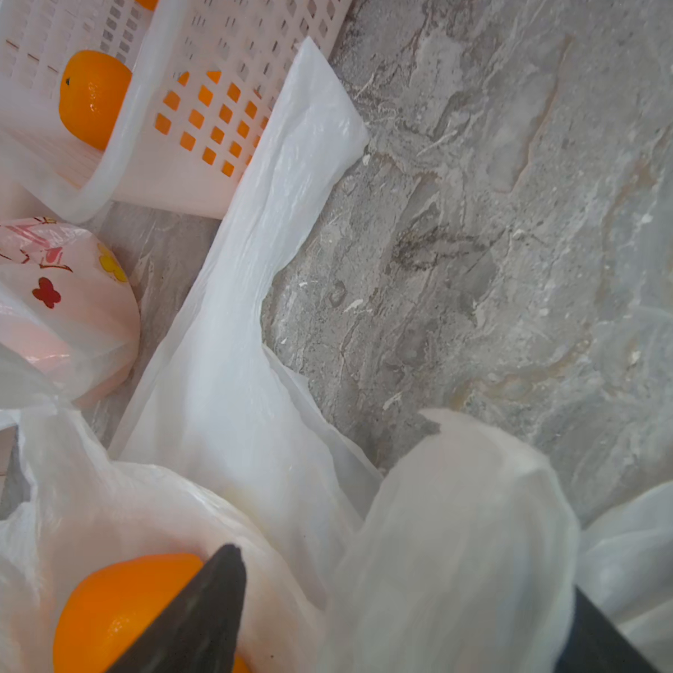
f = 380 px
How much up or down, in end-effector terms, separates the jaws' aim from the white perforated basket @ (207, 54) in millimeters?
up: 120 mm
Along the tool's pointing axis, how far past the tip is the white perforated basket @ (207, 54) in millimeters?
approximately 140 mm
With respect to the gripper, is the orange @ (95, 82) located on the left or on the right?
left
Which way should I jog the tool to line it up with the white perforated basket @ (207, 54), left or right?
left
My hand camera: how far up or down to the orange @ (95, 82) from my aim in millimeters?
up: 129 mm
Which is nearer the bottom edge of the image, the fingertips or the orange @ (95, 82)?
the fingertips
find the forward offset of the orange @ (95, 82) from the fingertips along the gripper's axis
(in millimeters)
approximately 309 mm
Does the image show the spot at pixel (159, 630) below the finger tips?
yes
